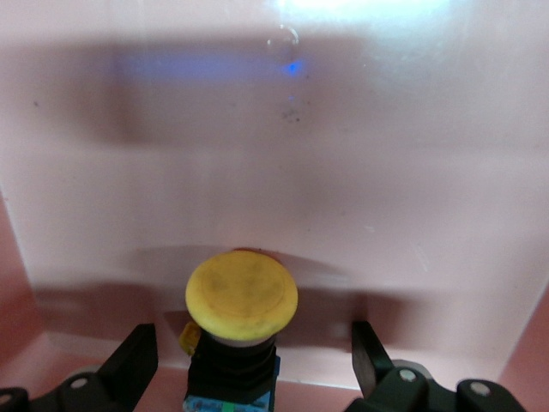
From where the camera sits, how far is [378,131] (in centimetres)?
10.8

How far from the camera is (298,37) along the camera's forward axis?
9.9 cm

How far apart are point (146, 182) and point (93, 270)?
0.05 meters

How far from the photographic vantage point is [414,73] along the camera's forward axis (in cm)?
10.0

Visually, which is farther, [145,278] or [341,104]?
[145,278]

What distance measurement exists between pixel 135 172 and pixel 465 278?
134 millimetres

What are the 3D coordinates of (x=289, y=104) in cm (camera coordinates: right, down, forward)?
(0.4, -3.3, 10.7)

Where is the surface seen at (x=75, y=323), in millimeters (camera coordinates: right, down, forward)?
(-100, 57, 163)

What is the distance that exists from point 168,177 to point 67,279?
7.6 centimetres

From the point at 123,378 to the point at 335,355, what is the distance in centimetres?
9.1

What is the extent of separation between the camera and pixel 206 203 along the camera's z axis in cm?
12.6

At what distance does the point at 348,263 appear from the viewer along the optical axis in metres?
0.13

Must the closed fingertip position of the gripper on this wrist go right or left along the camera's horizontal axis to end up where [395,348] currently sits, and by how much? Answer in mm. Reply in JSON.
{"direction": "right", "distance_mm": 65}

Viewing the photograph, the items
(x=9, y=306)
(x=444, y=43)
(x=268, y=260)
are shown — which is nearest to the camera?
(x=444, y=43)

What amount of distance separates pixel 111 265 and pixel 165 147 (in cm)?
6.3

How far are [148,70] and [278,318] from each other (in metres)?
0.09

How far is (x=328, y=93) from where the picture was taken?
4.11 inches

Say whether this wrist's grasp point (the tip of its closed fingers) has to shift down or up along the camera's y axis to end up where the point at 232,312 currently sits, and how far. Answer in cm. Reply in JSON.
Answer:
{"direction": "up", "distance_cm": 2.5}

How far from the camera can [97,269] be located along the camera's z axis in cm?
14.6

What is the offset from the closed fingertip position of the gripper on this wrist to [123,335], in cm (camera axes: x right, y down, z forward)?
(-6.6, 0.4, 0.0)

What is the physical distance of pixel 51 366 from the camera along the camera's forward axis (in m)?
0.17

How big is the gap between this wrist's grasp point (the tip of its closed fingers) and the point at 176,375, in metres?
0.05

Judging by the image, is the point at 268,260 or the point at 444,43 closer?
the point at 444,43

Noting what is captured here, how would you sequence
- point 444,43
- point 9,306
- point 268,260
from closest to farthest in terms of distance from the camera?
point 444,43, point 268,260, point 9,306

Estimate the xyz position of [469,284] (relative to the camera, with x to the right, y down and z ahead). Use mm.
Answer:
(77, 31, 131)

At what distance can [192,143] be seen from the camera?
116 mm

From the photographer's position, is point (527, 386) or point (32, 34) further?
point (527, 386)
